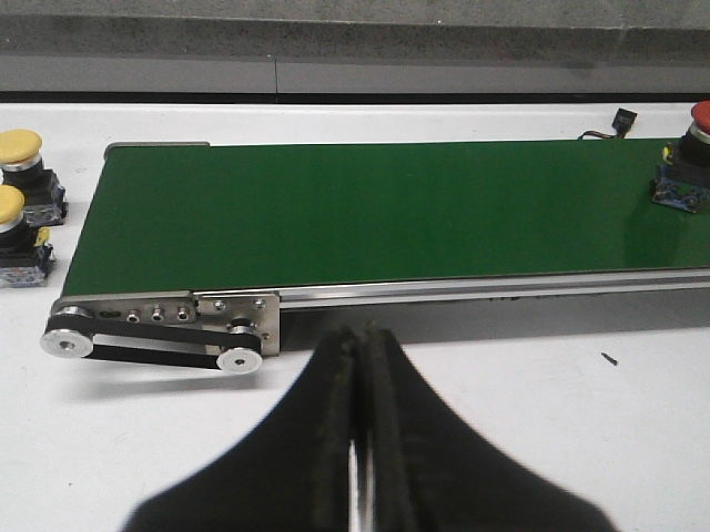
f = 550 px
By how much should the gripper move forward to bring its tips level with the green conveyor belt at (x=185, y=216)? Reply in plain English. -> The green conveyor belt at (x=185, y=216) is 268 millimeters ahead.
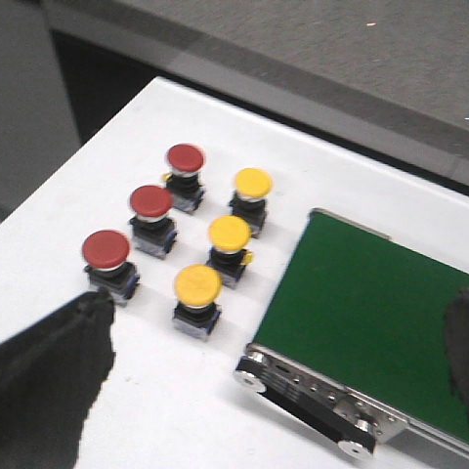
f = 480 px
By how much should the gripper move forward to bring its tips level with the red button at (x=106, y=246)? Reply in plain English. -> The red button at (x=106, y=246) is 271 millimeters ahead.
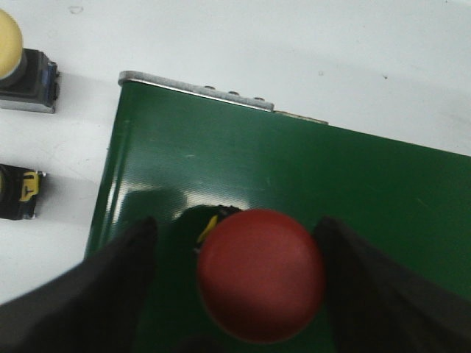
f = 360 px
By how much should the gripper move forward to bring its tips level with the yellow button at (x=10, y=33)? Reply in plain English. -> The yellow button at (x=10, y=33) is 86 millimeters ahead.
